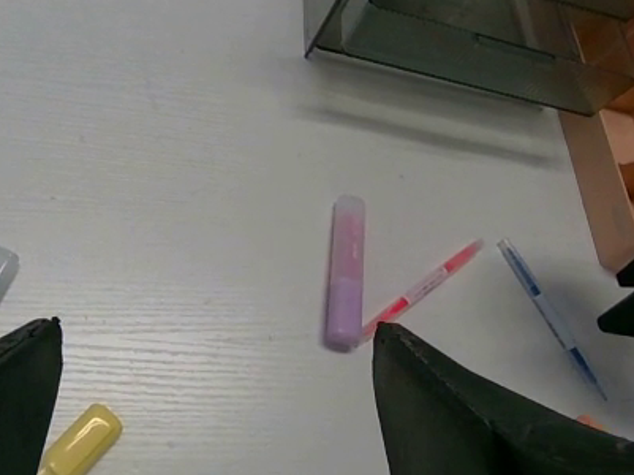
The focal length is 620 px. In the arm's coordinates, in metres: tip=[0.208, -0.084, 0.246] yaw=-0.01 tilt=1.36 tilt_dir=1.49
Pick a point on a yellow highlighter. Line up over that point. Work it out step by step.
Yellow highlighter: pixel (84, 442)
Spot straight below the gripper: (94, 472)
Error right in the image ≈ -0.008 m
Error up in the image ≈ 0.013 m
Image right, in the arm's axes = (cos(yaw), sin(yaw)) = (cos(-0.01), sin(-0.01)) = (1.000, -0.010)
Image up, in the arm's axes = (-sin(yaw), cos(yaw)) = (0.010, 1.000)
Move = error right · image right + error up · image up = -0.008 · (1.000, -0.010) + 0.013 · (0.010, 1.000) = (-0.008, 0.013) m
New position = tip + move = (0.208, -0.084) + (-0.008, 0.013) = (0.200, -0.071) m
Length of the move = √((-0.008)² + 0.013²) = 0.015 m
Lined up to begin with (within 0.02 m)? 0.015 < 0.02, so yes
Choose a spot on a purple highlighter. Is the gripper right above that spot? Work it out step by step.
Purple highlighter: pixel (348, 211)
Spot straight below the gripper: (94, 472)
Error right in the image ≈ 0.165 m
Error up in the image ≈ 0.193 m
Image right, in the arm's axes = (cos(yaw), sin(yaw)) = (cos(-0.01), sin(-0.01)) = (1.000, -0.010)
Image up, in the arm's axes = (-sin(yaw), cos(yaw)) = (0.010, 1.000)
Move = error right · image right + error up · image up = 0.165 · (1.000, -0.010) + 0.193 · (0.010, 1.000) = (0.167, 0.191) m
New position = tip + move = (0.208, -0.084) + (0.167, 0.191) = (0.375, 0.107) m
Length of the move = √(0.167² + 0.191²) = 0.254 m
Lined up (within 0.02 m)? 0.254 ≥ 0.02, so no
